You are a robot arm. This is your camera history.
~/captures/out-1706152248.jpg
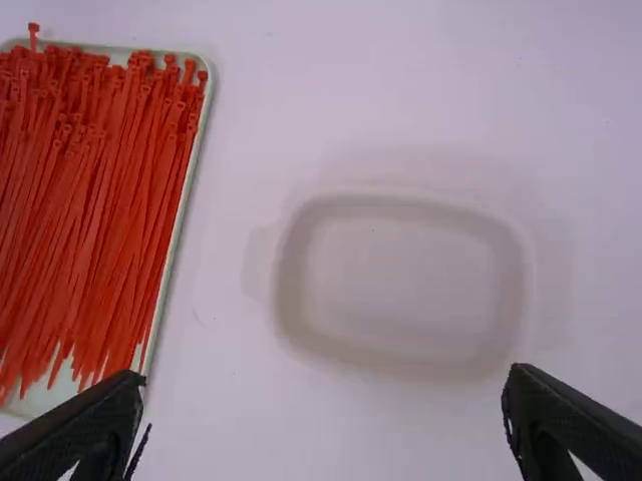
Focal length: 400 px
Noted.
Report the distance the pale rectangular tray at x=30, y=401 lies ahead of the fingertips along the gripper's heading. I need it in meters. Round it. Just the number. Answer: 0.20
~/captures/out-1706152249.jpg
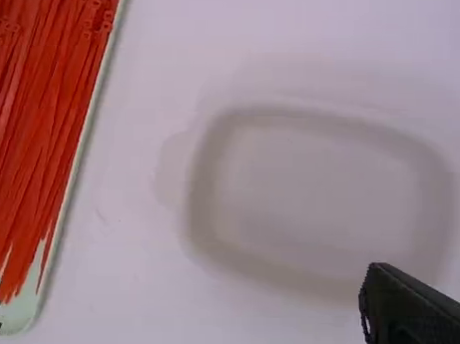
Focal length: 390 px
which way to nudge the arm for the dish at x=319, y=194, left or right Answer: right
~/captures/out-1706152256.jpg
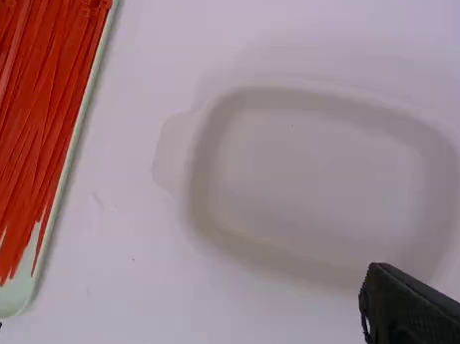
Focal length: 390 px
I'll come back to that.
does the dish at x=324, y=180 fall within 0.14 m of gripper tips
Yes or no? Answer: no
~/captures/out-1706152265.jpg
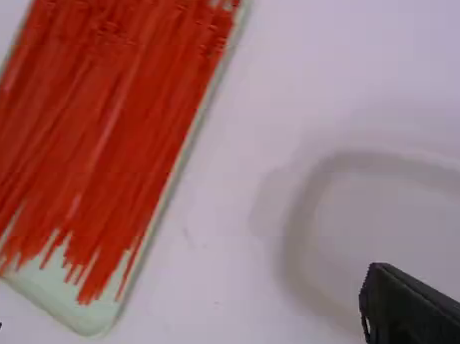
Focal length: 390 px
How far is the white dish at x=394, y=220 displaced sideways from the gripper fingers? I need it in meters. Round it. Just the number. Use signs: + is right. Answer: 0.17
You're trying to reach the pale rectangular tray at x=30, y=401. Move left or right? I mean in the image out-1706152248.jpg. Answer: left
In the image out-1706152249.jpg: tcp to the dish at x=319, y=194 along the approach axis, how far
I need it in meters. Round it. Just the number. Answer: 0.20
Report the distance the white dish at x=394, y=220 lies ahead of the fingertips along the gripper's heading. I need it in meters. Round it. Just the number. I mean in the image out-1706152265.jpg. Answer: 0.18
